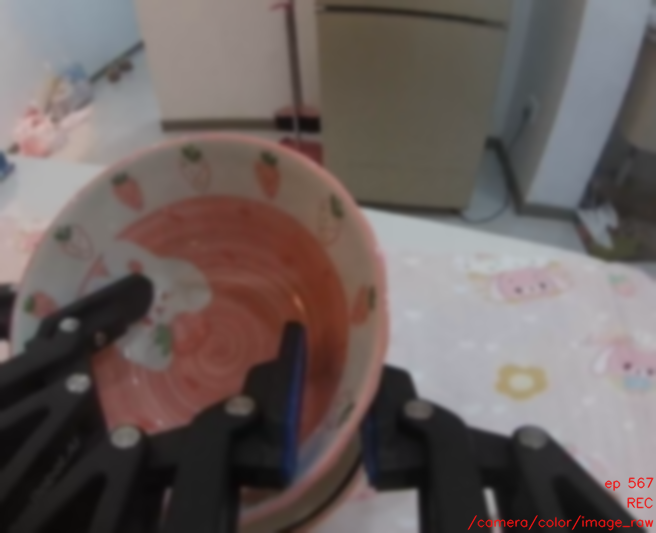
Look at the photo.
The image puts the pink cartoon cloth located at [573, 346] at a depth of two hundred nine millimetres.
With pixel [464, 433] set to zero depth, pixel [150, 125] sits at one thousand seven hundred thirty-eight millimetres.
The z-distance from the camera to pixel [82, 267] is one hundred twenty-one millimetres.
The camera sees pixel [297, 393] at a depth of eighty-nine millimetres.
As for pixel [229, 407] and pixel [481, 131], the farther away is pixel [481, 131].
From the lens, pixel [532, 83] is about one thousand one hundred thirty-nine millimetres away.
